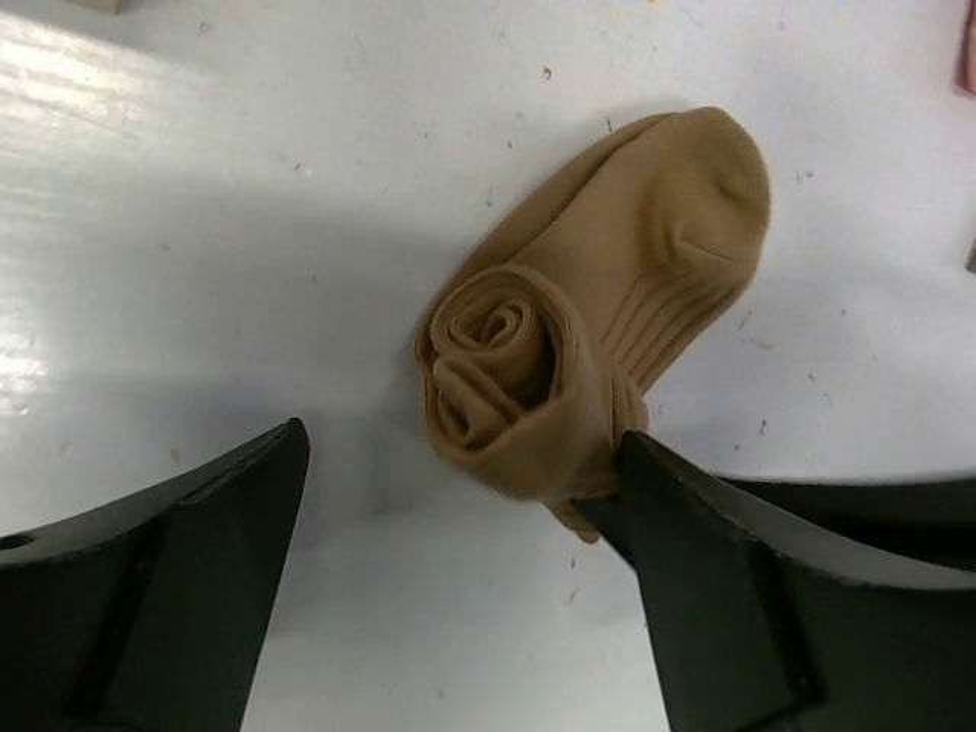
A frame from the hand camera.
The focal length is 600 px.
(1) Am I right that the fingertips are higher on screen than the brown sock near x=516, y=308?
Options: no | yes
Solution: no
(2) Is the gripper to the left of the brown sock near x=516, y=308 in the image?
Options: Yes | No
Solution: Yes
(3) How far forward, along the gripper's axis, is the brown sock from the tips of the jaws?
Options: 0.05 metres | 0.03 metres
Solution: 0.03 metres
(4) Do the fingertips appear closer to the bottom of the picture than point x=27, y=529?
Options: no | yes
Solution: no
